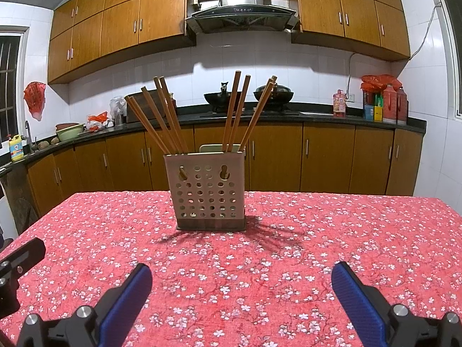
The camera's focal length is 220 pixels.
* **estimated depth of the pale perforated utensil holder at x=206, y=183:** 35.7 centimetres
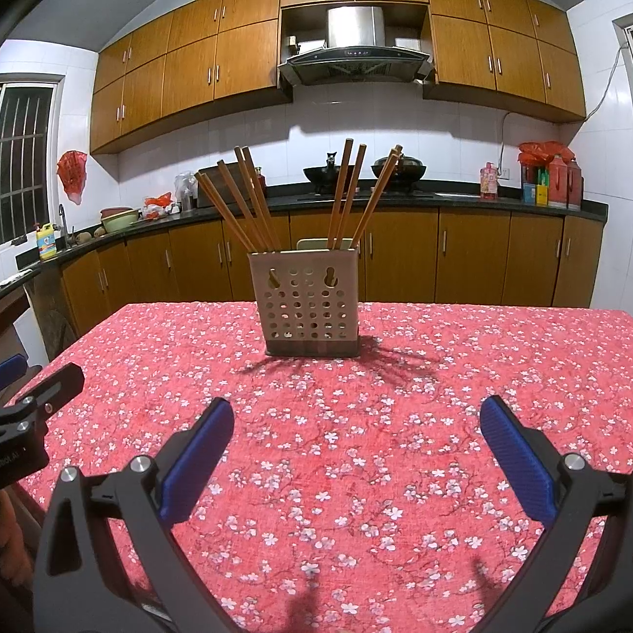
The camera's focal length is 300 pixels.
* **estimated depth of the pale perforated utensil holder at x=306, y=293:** 35.8 centimetres
